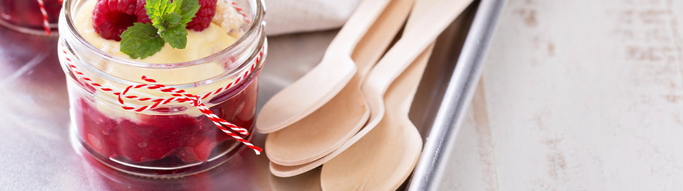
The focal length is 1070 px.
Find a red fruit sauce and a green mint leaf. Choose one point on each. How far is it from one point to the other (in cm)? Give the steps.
Red fruit sauce: pixel (164, 130), depth ≈ 38.4 cm
Green mint leaf: pixel (141, 41), depth ≈ 37.1 cm
Difference across the image ≈ 3.2 cm
Depth difference = 38.4 − 37.1 = 1.3 cm
Total distance = √(difference across the image² + depth difference²) = √(3.2² + 1.3²) = 3.5 cm
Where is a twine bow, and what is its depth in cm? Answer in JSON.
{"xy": [175, 96], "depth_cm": 37.0}
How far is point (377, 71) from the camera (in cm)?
44.3
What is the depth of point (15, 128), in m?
0.42
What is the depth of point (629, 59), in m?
0.53
